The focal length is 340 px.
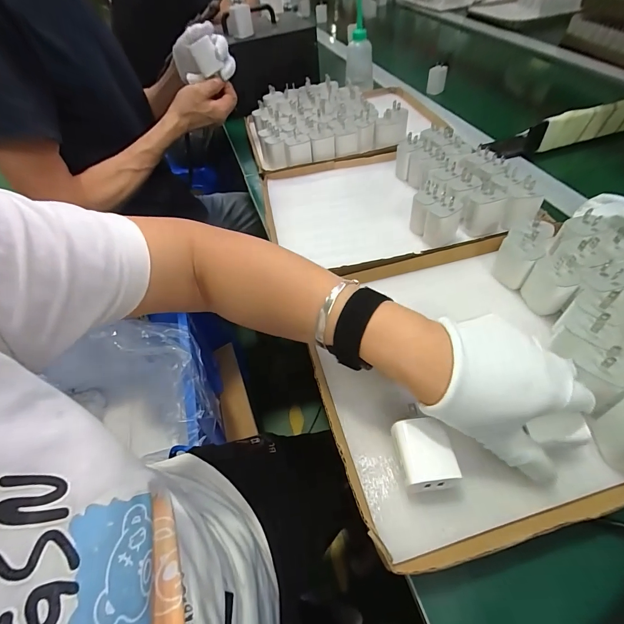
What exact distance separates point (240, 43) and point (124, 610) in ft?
2.935

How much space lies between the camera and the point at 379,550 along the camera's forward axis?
0.737 ft

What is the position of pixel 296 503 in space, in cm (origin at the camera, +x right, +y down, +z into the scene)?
(-2.6, 32.8, 58.8)

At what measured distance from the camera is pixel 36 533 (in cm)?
16.1

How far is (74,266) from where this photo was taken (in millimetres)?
214

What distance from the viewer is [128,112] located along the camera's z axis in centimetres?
64.1

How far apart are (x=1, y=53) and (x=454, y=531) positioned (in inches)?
27.87

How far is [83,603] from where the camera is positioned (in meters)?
0.167

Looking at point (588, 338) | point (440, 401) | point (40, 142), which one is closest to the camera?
point (440, 401)

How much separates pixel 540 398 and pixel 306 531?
500 millimetres

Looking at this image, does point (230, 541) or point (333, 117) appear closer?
point (230, 541)

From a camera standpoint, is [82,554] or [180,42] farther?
[180,42]

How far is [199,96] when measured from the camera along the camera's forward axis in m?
0.570

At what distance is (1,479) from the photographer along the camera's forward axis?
6.18 inches

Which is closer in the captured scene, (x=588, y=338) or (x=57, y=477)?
(x=57, y=477)

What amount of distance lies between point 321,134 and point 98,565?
23.56 inches

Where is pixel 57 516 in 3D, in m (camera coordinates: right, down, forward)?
(-0.125, 0.101, 0.171)

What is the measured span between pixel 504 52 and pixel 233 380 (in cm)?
159.8

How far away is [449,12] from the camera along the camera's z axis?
4.209 ft

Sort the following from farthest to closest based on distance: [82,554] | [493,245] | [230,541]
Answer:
[493,245] > [230,541] > [82,554]

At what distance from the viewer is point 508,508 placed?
24.7 cm

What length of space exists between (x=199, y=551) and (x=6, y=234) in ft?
0.840

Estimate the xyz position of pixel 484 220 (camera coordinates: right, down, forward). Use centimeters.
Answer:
(21.9, -11.5, 42.9)
